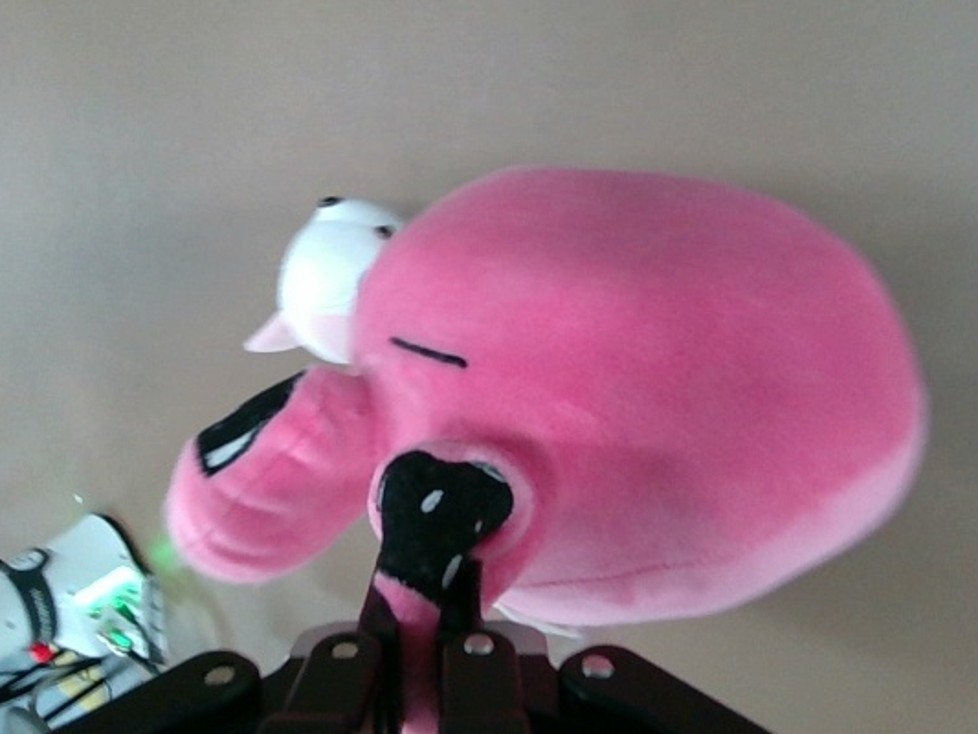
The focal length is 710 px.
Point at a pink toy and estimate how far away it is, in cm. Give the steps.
Position in the image: (644, 382)
Endpoints: (440, 203), (619, 621)
Apparent size = sqrt((619 - 440)**2 + (621 - 203)**2) = 455 px
Real size ~ 11.7 cm
Distance from the camera = focal length * real size / apparent size = 710 * 11.7 / 455 = 18.3 cm
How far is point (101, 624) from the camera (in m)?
0.987
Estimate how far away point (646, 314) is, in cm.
17.1
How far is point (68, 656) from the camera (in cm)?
104.8
